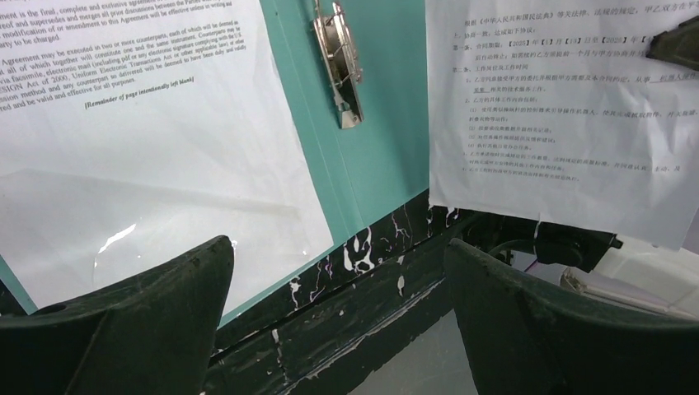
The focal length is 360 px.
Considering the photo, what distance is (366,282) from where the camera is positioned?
390 mm

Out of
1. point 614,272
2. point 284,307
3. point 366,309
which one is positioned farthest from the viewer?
point 614,272

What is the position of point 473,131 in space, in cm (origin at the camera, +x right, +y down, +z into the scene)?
(11.3, -6.1, 30.8)

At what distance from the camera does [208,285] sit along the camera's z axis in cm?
12.2

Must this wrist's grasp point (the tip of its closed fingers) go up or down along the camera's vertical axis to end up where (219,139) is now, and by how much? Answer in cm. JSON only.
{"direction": "up", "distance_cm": 6.4}

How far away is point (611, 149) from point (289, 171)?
255 mm

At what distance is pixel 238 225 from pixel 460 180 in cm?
20.7

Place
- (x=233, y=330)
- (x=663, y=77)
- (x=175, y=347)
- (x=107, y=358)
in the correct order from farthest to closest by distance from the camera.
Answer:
(x=233, y=330), (x=663, y=77), (x=175, y=347), (x=107, y=358)

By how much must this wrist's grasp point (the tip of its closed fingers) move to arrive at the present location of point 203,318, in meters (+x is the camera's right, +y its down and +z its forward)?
(-0.044, 0.021, -0.032)

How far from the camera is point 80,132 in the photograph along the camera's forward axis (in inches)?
8.41

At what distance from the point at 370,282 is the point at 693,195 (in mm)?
282

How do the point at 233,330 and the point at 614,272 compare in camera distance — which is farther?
the point at 614,272

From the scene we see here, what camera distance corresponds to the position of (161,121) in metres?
0.24

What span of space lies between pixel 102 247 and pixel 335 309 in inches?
8.54

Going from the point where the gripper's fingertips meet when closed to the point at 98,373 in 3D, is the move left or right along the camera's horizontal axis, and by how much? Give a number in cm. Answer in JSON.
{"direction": "left", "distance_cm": 4.5}

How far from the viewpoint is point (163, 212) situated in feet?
0.82

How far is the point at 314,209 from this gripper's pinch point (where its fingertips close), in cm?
18.1

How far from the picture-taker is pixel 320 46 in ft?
1.00

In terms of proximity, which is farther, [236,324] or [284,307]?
[284,307]

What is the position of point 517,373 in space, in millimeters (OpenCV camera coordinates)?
(43, 43, 88)

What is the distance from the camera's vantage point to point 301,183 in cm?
31.7

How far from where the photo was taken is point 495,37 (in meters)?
0.26

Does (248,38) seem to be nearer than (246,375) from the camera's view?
Yes

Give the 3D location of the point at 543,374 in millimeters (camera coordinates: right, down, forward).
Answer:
(43, 38, 76)

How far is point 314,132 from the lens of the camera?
318mm

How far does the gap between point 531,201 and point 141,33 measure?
0.33 meters

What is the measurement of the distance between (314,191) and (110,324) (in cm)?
25.9
